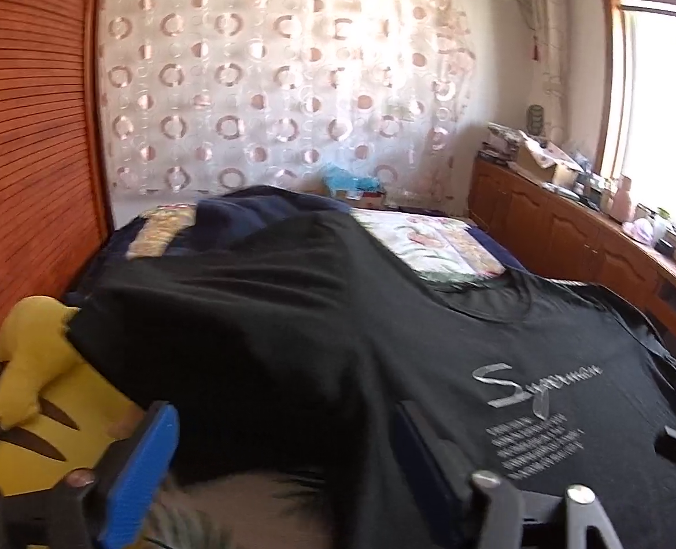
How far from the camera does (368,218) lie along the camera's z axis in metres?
1.415

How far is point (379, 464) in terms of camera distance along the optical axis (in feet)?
0.530

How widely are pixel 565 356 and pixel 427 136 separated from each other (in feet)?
6.381

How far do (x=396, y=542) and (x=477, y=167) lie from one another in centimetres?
234.8

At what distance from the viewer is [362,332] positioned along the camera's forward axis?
0.653 ft

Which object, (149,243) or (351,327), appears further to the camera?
(149,243)

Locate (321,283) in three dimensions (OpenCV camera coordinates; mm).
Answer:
(-10, 5, 213)

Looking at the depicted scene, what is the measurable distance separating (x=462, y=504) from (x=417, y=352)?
17.7 centimetres

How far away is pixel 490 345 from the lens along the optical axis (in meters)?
0.307

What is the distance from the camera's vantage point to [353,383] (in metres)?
0.176

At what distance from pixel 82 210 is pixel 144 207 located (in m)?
1.105

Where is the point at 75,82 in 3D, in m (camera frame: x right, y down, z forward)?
(-0.717, -0.600, 0.721)

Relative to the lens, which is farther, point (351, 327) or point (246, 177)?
point (246, 177)

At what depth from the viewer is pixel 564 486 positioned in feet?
0.608

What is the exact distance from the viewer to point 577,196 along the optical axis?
1499 mm

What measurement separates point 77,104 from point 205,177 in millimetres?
1137

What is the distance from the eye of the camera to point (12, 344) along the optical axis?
0.289 m

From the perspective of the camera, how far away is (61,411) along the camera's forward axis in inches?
11.38

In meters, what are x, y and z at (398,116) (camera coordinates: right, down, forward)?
(0.374, -0.923, 1.936)

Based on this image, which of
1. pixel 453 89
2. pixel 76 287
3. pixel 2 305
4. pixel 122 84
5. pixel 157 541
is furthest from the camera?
pixel 453 89

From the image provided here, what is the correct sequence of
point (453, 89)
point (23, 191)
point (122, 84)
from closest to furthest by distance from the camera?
point (23, 191) < point (122, 84) < point (453, 89)

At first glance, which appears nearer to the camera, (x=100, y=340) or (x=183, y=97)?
(x=100, y=340)

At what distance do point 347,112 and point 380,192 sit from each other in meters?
0.492
